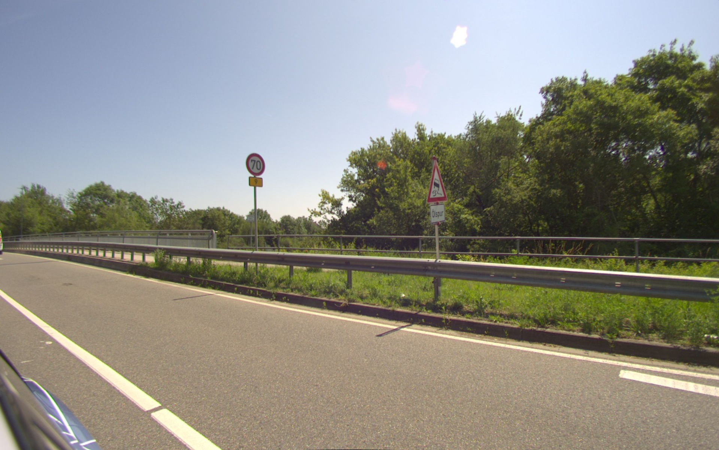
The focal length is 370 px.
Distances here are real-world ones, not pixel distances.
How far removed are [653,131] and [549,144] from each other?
434cm

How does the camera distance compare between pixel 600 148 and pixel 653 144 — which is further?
pixel 600 148

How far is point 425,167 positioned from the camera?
28.4 metres

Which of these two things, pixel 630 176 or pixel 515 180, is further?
pixel 515 180

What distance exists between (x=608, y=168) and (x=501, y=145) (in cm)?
638

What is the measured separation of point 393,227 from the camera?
868 inches

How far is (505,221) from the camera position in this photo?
65.3 ft

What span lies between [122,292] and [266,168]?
15.3 ft

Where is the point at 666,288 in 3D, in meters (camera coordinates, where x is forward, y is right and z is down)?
(4.87, 4.07, 0.82)

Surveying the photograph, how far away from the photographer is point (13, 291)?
9675mm

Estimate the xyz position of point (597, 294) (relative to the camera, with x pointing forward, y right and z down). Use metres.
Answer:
(6.25, 4.08, 1.15)

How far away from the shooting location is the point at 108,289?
991 centimetres

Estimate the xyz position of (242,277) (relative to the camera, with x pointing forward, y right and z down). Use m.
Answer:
(9.39, -2.81, 1.32)

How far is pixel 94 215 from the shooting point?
2182 inches

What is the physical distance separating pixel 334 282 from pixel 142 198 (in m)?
59.4

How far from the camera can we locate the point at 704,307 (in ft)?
18.3

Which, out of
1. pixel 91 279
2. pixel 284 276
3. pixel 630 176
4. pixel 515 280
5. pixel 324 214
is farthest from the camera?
pixel 324 214

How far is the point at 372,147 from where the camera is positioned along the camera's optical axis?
1175 inches

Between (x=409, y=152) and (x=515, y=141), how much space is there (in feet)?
28.3

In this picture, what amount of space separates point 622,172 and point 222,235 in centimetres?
6941

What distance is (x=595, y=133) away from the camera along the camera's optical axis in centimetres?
2056

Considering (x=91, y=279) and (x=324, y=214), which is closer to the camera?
(x=91, y=279)

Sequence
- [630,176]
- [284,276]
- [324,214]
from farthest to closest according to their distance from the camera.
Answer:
[324,214] > [630,176] > [284,276]
